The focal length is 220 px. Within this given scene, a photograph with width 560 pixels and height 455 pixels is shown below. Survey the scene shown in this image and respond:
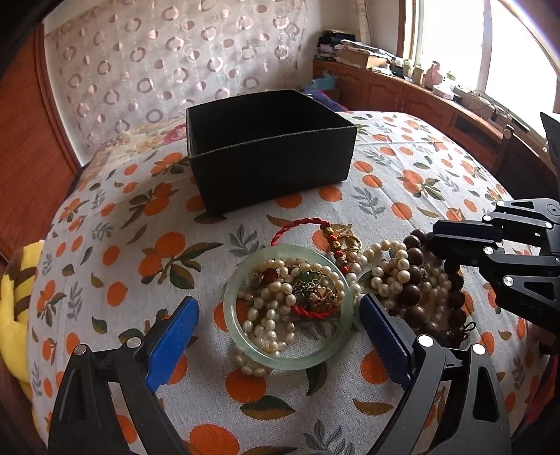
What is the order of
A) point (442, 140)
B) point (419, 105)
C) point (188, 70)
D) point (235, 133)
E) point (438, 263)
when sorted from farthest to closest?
point (188, 70)
point (419, 105)
point (442, 140)
point (235, 133)
point (438, 263)

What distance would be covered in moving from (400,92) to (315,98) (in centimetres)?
59.4

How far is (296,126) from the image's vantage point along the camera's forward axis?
0.751 ft

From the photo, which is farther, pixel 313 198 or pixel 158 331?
pixel 313 198

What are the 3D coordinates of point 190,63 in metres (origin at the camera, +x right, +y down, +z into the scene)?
(-0.756, -1.474, 1.253)

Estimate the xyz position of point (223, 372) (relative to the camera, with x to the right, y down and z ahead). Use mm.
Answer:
(-30, 72, 97)

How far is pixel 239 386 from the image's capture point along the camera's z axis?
0.092 meters

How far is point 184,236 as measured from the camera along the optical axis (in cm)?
15.4

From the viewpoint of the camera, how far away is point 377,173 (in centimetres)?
19.8

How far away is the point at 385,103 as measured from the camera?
118.2cm

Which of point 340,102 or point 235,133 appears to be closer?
point 235,133

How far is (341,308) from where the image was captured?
114 millimetres

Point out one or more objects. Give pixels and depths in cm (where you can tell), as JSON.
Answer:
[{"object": "black square open box", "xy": [269, 147], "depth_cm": 13.4}, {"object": "pale green jade bangle", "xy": [287, 360]}, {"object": "red cord bracelet", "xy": [296, 223]}, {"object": "yellow soft toy", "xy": [13, 298]}]

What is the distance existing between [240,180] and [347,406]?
0.515 ft

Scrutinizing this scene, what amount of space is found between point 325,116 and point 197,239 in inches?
6.11

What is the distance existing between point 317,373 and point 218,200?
13.2 centimetres

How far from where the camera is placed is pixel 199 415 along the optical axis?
80 mm

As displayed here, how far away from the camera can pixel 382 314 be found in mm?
86
